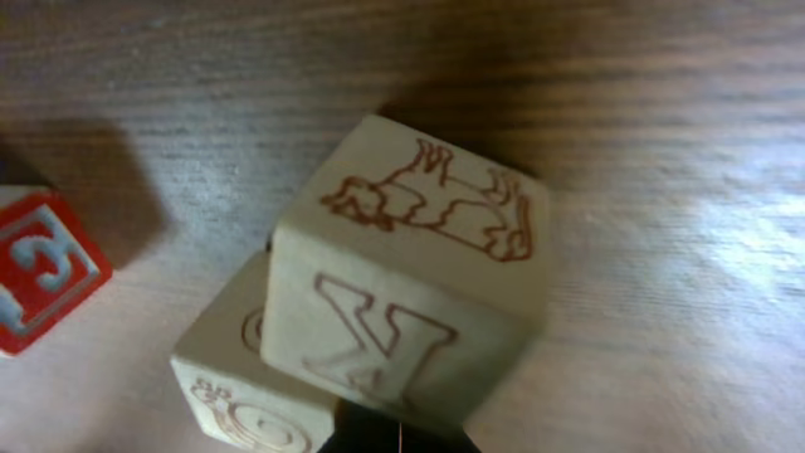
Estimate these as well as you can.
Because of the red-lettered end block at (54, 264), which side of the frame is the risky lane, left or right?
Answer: left
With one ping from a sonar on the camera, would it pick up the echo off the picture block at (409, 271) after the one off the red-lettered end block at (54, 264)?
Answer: no
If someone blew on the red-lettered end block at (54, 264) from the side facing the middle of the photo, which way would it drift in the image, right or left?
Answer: left
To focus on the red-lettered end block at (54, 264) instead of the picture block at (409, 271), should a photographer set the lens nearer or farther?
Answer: farther
